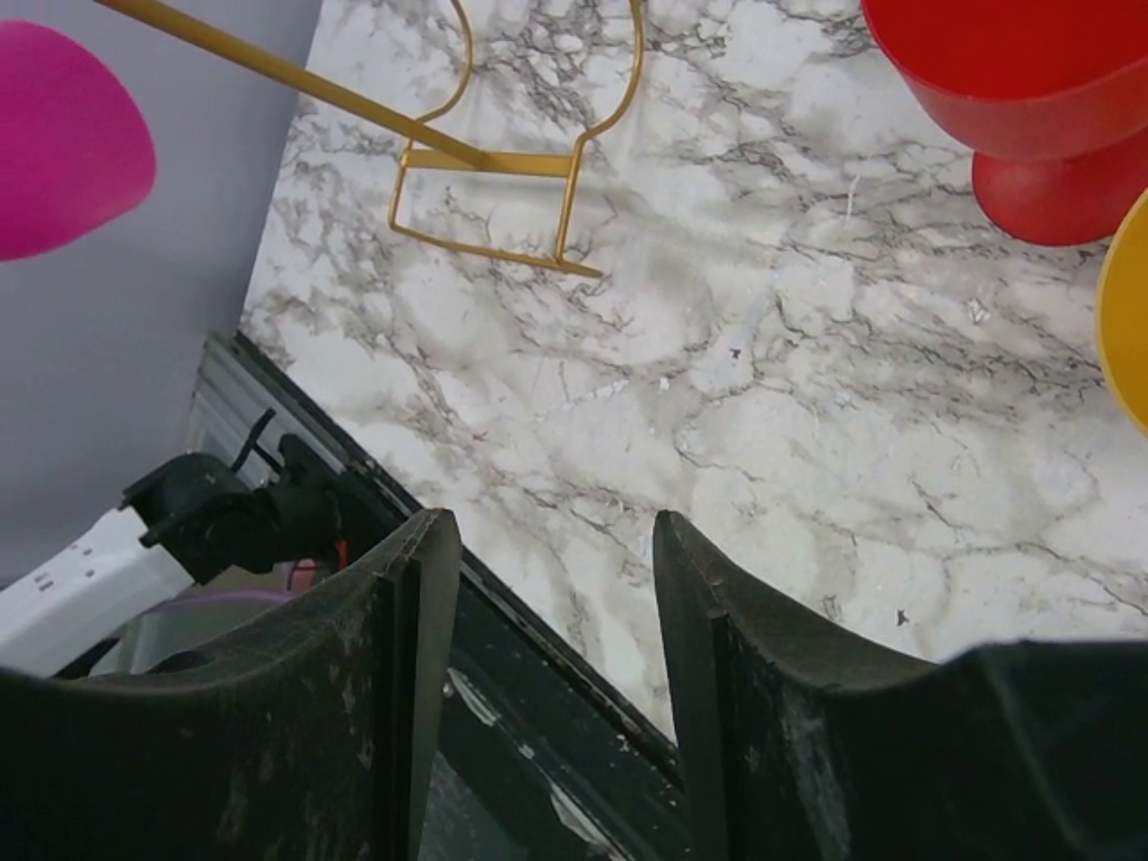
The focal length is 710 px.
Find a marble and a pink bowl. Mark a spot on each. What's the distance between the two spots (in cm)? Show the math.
Marble: pixel (815, 363), depth ~ 35.0 cm
Pink bowl: pixel (78, 153), depth ~ 25.9 cm
Difference across the image ~ 31.3 cm
Depth difference = 35.0 - 25.9 = 9.1 cm
Straight-line distance = sqrt(difference across the image**2 + depth difference**2) = sqrt(31.3**2 + 9.1**2) = 32.6 cm
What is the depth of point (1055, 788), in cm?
2.9
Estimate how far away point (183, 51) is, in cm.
61.0
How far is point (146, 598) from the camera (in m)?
0.485
